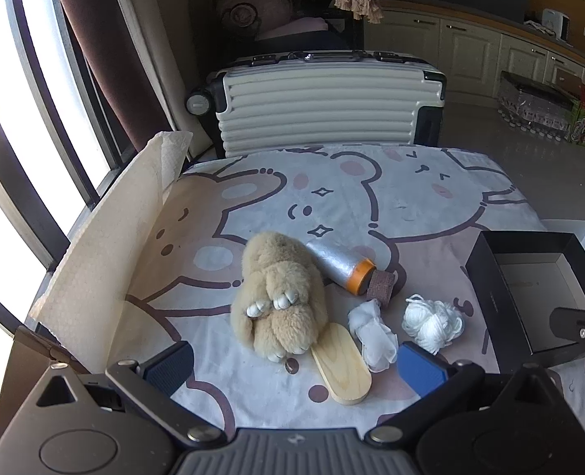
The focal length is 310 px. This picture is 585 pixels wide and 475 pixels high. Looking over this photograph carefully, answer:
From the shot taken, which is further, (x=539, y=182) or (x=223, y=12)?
(x=539, y=182)

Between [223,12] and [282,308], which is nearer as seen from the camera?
[282,308]

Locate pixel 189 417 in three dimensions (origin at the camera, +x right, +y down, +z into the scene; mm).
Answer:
(-25, 43, 62)

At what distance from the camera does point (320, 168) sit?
59.0 cm

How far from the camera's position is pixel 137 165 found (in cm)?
44.5

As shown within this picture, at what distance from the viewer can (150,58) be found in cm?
44.8

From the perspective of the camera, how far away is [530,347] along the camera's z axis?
0.226 m

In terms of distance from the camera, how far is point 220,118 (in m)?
0.597

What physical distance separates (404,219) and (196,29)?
0.748m

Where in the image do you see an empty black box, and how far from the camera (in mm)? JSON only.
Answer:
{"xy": [540, 293], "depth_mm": 341}

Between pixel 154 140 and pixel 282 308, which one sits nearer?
pixel 282 308

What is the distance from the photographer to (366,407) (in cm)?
27.6

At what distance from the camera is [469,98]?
1.308 metres

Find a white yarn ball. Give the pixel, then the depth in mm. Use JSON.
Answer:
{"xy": [432, 322], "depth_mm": 295}

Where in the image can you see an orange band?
(359, 276)

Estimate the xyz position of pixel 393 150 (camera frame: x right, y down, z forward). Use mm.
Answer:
(213, -189, 617)

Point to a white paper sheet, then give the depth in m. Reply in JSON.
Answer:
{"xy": [105, 260], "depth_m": 0.353}

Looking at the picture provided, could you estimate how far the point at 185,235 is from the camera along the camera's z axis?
0.501 m

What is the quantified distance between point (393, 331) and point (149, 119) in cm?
57.7

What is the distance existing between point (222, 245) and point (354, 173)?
28.3 centimetres

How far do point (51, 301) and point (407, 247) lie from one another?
1.520 feet

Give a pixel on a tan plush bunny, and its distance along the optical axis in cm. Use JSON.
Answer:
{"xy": [279, 296], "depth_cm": 31.2}
